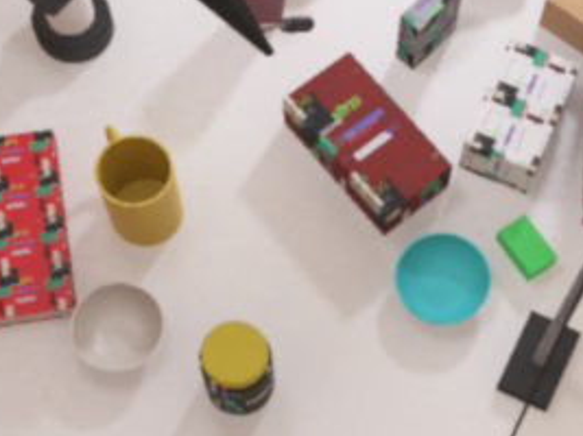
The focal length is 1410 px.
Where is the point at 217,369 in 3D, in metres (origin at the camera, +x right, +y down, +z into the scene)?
(-0.070, 0.143, 1.334)

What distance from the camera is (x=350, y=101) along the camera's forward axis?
1.50 meters

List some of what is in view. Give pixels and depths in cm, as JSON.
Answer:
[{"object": "bowl", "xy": [119, 325], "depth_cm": 147.0}]

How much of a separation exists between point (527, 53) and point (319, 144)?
0.25 metres

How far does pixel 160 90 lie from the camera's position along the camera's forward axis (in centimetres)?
157.3

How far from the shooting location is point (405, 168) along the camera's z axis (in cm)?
146.9

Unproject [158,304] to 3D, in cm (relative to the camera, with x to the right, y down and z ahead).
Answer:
(-13.5, 8.8, 145.1)

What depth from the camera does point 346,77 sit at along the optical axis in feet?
4.95

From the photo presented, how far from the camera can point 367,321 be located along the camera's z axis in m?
1.47

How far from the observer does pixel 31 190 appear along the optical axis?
150.3cm

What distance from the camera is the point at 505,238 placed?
1.48m

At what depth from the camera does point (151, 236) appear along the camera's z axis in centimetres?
148.2
